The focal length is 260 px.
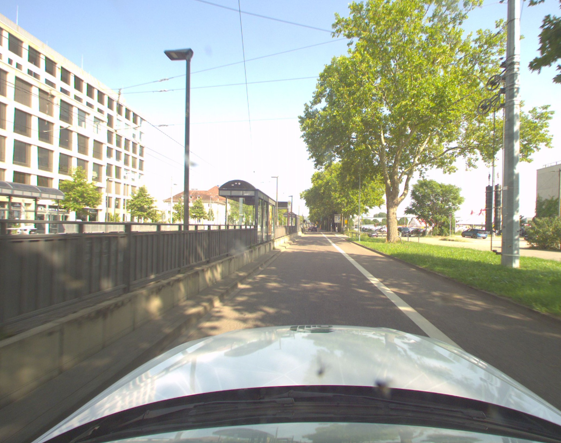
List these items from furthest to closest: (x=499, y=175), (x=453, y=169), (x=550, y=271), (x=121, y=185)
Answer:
(x=121, y=185) → (x=453, y=169) → (x=499, y=175) → (x=550, y=271)

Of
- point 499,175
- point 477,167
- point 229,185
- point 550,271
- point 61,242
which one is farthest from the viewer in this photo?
point 477,167

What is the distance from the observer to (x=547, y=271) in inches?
267

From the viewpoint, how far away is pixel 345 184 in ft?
90.1

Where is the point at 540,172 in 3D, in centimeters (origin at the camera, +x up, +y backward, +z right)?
(1022, -4948, 5423)

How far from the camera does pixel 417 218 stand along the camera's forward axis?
42421mm

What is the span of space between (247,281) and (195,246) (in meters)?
1.99

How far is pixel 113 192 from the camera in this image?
6584 cm

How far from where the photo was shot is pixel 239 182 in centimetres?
1236

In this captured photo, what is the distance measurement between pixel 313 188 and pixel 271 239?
149 ft

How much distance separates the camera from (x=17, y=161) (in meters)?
35.6

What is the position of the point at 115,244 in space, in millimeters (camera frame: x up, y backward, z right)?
(-1470, -17758, -10248)

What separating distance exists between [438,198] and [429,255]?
34358 mm

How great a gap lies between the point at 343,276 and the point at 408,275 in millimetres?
1951

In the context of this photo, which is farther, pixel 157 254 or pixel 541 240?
pixel 541 240

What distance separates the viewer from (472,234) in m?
38.7

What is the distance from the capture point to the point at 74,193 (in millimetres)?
34394

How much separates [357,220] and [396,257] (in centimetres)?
2994

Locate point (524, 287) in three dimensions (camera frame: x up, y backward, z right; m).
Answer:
(-1.28, -4.61, 4.76)

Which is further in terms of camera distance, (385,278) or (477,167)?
(477,167)

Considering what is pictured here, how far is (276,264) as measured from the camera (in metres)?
10.1

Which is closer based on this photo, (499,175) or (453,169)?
(499,175)

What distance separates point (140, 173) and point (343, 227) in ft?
186
